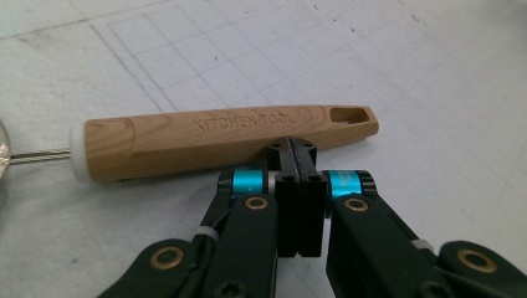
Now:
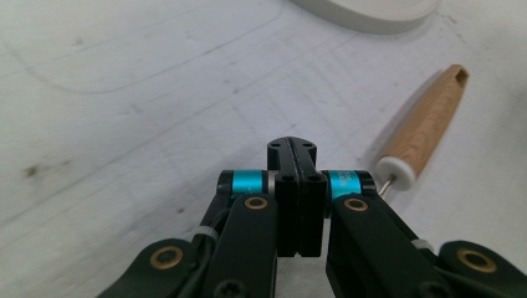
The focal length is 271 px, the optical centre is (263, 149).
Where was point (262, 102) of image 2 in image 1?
out of view
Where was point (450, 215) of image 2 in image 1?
[470, 39]
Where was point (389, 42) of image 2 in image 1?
out of view
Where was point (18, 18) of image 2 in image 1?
out of view
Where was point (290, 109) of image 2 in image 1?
out of view
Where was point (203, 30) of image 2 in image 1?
out of view
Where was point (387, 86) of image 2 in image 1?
out of view
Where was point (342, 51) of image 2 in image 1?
out of view
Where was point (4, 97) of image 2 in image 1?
out of view
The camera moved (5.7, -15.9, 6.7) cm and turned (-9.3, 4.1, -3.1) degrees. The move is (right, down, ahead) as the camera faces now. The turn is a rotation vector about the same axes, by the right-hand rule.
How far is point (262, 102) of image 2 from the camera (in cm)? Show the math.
In image 1: out of view, so can't triangulate
Depth: about 13.8 cm
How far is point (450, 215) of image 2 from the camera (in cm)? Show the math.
In image 1: (470, 39)
Lens distortion: small
With the camera's turn undone = (470, 39) rotated by (9.3, -4.1, 3.1) degrees = (462, 3)
Disparity in y = 3 - 215 = -212 px
Pixels from centre = 3 - 149 = -146 px
Depth = (focal length * move down - pixels from centre * move ahead) / disparity = (271 * (-15.9) - (-146) * 6.7) / (-212) = (-4308.9 - (-978.2)) / (-212) = -3330.7 / (-212) = 15.7 cm
